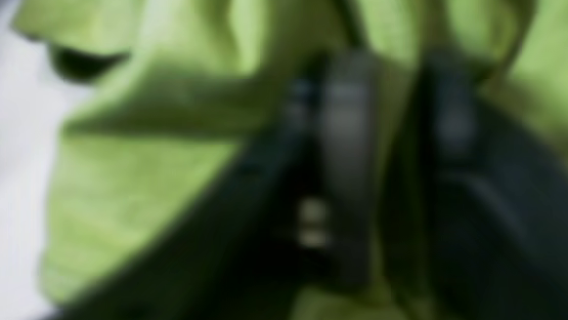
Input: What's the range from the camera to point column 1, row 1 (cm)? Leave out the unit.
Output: 22.4
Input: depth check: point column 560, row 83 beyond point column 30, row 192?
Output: No.
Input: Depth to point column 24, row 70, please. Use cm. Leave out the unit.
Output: 21.1
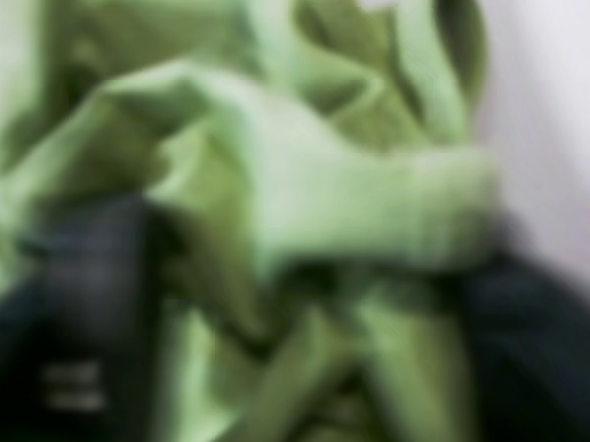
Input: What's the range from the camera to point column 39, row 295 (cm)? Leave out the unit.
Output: 8.5
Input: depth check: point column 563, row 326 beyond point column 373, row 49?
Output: No.
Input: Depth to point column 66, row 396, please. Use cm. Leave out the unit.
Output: 8.5
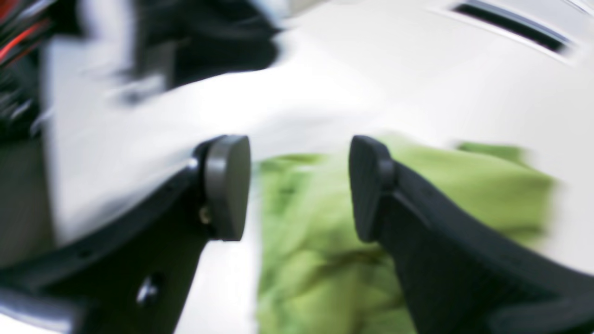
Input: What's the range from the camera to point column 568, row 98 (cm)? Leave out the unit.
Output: 29.1
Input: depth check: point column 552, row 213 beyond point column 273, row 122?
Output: No.
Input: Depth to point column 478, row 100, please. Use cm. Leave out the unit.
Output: 30.9
